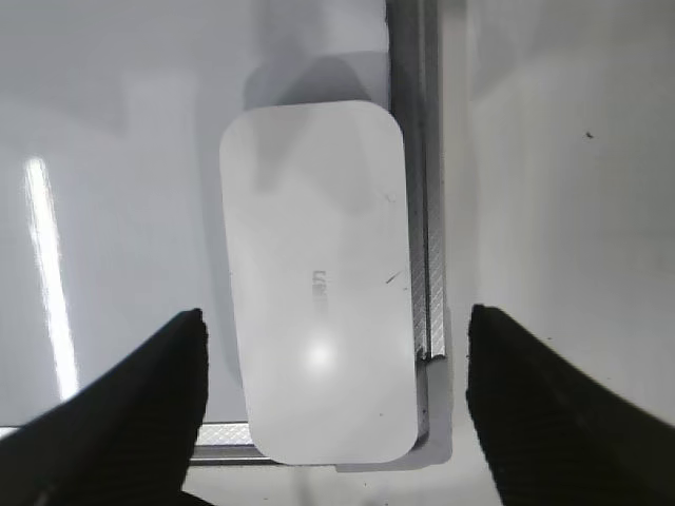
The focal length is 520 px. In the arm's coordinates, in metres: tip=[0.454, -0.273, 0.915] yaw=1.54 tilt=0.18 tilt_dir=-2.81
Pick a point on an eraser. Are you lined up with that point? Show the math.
Eraser: pixel (317, 285)
Spot straight below the gripper: (342, 266)
Gap right in the image ~ -0.009 m
Gap up in the image ~ -0.006 m
Image right, in the arm's axes = (cos(yaw), sin(yaw)) = (cos(1.54), sin(1.54)) = (0.031, 1.000)
Image up, in the arm's axes = (-sin(yaw), cos(yaw)) = (-1.000, 0.031)
Move = gap right * image right + gap up * image up = -0.009 * (0.031, 1.000) + (-0.006) * (-1.000, 0.031) = (0.006, -0.009) m
Target = tip + move = (0.454, -0.273) + (0.006, -0.009) = (0.460, -0.282) m
Distance to move = sqrt(0.006**2 + (-0.009)**2) = 0.011 m
Lined up (within 0.02 m)? 0.011 < 0.02, so yes
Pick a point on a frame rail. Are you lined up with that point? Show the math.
Frame rail: pixel (423, 211)
Spot straight below the gripper: (342, 266)
Gap right in the image ~ 0.031 m
Gap up in the image ~ 0.012 m
Image right, in the arm's axes = (cos(yaw), sin(yaw)) = (cos(1.54), sin(1.54)) = (0.031, 1.000)
Image up, in the arm's axes = (-sin(yaw), cos(yaw)) = (-1.000, 0.031)
Move = gap right * image right + gap up * image up = 0.031 * (0.031, 1.000) + 0.012 * (-1.000, 0.031) = (-0.011, 0.031) m
Target = tip + move = (0.454, -0.273) + (-0.011, 0.031) = (0.443, -0.242) m
Distance to move = sqrt((-0.011)**2 + 0.031**2) = 0.033 m
Lined up (within 0.02 m)? 0.033 >= 0.02, so no
